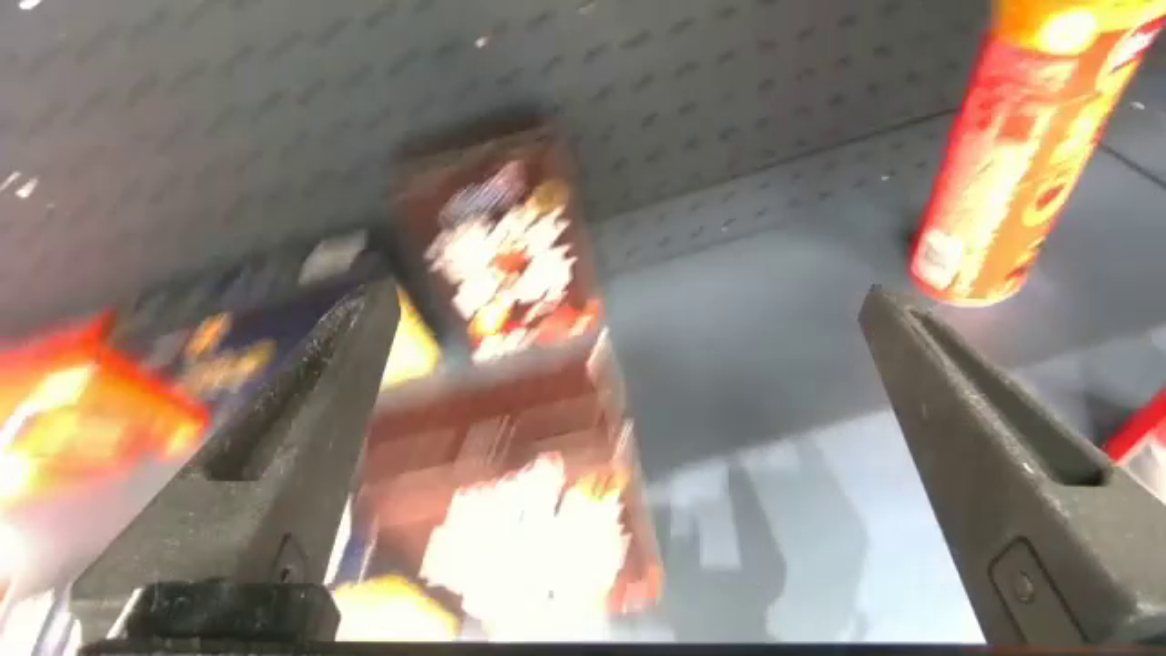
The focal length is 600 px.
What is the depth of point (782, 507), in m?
0.312
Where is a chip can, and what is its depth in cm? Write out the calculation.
Position in the image: (1002, 155)
Endpoints: (964, 102), (1084, 168)
Size in the image = sqrt((1084 - 964)^2 + (168 - 102)^2) = 137 px
Real size ≈ 6.8 cm
Depth = focal length * real size / size in the image = 600 * 6.8 / 137 = 29.8 cm
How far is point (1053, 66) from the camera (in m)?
0.263
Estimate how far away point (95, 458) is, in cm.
38.7
